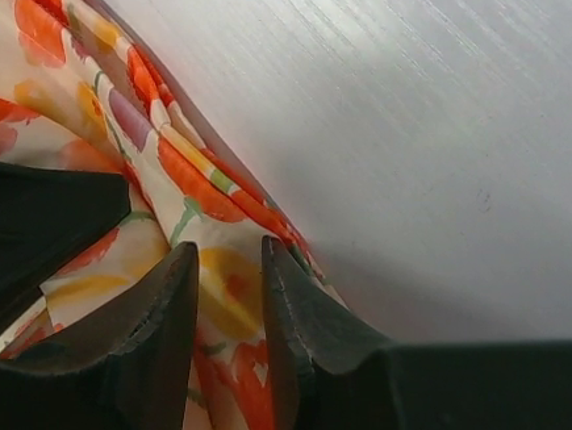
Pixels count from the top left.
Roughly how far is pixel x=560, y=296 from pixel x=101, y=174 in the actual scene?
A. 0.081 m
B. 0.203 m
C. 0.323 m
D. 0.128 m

D

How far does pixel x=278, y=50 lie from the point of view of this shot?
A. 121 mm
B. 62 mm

A

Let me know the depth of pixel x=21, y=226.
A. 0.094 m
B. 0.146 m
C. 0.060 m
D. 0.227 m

B

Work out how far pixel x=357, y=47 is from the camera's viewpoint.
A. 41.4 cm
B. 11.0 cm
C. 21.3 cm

B

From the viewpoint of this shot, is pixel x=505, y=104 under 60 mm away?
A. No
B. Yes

A

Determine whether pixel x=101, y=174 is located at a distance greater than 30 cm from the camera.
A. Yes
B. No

B

